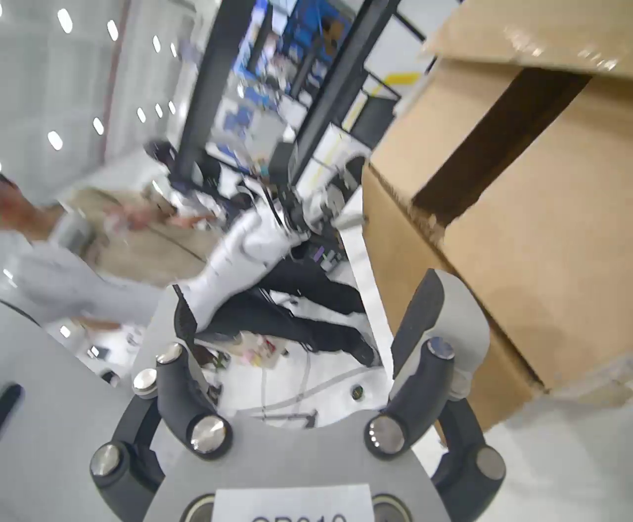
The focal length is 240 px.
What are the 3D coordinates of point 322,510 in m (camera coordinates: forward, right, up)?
(0.044, 0.002, -0.047)

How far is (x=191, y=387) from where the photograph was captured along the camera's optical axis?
6.9 cm

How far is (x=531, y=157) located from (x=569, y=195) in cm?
3.3

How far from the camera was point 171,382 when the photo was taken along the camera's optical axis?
68mm

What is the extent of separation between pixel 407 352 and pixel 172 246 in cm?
90.8

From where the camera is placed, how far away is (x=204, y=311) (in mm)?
581

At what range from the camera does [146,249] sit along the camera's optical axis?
2.575ft

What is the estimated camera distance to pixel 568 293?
0.101 m

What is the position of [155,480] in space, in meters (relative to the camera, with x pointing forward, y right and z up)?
(0.062, -0.043, -0.060)

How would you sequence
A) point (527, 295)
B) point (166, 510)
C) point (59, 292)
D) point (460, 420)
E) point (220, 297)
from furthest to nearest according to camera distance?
1. point (220, 297)
2. point (59, 292)
3. point (527, 295)
4. point (460, 420)
5. point (166, 510)

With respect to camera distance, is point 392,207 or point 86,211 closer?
point 392,207

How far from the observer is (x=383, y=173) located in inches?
10.67

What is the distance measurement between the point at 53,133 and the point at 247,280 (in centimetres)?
523.6

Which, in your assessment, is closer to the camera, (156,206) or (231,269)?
(231,269)

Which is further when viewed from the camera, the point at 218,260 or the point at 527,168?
the point at 218,260

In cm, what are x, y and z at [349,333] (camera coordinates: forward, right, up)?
(93.1, 15.2, -27.9)

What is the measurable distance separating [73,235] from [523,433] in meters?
1.084

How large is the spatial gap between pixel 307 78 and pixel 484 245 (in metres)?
1.641

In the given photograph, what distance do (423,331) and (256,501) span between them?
62mm

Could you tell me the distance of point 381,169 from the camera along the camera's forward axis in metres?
0.275

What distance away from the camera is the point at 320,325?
0.855 meters

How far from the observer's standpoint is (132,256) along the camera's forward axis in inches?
30.03

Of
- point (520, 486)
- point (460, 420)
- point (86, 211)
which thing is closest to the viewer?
point (460, 420)
